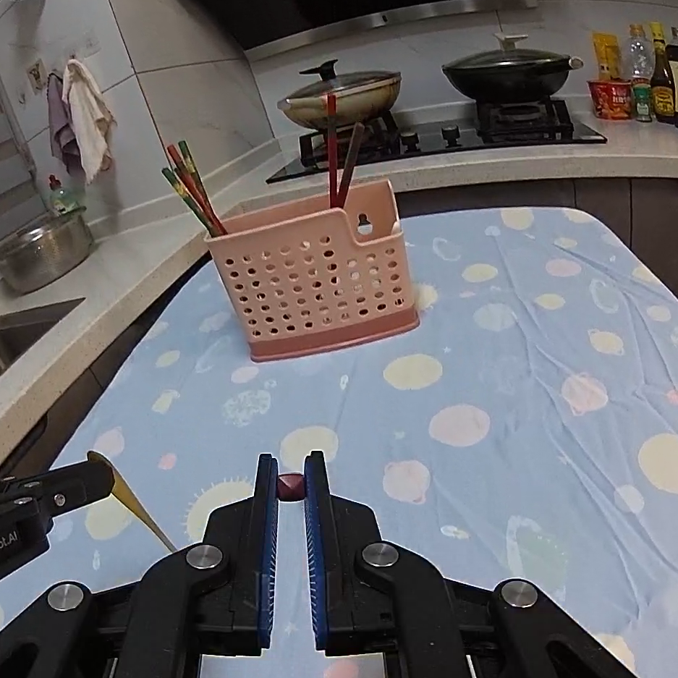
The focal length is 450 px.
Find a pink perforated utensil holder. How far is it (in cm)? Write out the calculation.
Position in the image: (311, 275)
Edges: (230, 296), (405, 252)
Size in the image = sqrt((405 - 230)^2 + (296 - 252)^2) = 180 px
Actual size: about 17.8 cm
Depth = focal length * actual size / size in the image = 450 * 17.8 / 180 = 44.5 cm
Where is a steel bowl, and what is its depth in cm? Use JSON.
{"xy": [50, 245], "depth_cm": 85.6}
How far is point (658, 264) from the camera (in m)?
0.66
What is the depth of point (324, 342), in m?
0.46
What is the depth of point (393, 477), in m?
0.31
